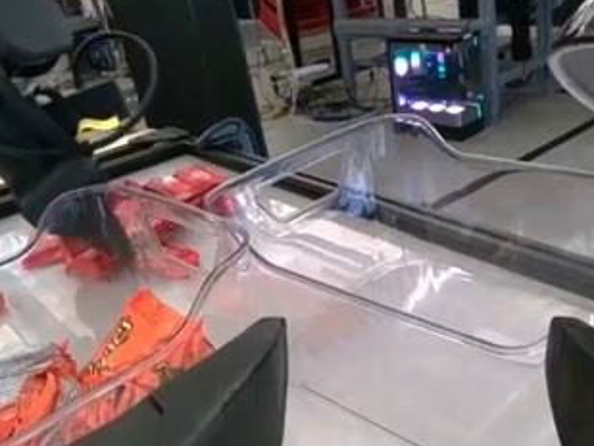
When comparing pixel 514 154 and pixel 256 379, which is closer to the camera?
pixel 256 379

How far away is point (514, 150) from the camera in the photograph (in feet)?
9.188

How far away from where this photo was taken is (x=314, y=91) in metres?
3.592

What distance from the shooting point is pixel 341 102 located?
3.518 meters

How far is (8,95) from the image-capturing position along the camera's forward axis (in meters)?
0.458

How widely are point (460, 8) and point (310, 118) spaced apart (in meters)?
0.997

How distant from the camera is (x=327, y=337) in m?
0.389

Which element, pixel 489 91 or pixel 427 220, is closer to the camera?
pixel 427 220

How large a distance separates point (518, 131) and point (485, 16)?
1.916ft

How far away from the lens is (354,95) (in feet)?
11.518

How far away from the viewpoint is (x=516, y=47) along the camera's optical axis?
341.4cm

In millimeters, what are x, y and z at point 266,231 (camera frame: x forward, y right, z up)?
(553, -25, -8)

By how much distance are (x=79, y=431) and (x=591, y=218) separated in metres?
0.365

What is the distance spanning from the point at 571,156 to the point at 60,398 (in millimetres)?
2703

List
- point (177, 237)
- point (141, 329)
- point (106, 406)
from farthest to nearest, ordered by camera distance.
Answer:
point (177, 237) > point (141, 329) > point (106, 406)

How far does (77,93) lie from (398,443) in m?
0.368

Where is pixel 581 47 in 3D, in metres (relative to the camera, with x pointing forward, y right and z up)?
(0.137, 0.065, 0.040)

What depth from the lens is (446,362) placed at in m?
0.344

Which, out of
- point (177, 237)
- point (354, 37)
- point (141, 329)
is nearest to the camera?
point (141, 329)

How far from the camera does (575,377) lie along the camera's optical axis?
90 millimetres

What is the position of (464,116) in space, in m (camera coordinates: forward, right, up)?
(3.036, 0.836, 0.530)

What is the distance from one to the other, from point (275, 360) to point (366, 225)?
43.9 centimetres

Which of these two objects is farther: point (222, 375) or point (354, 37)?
point (354, 37)
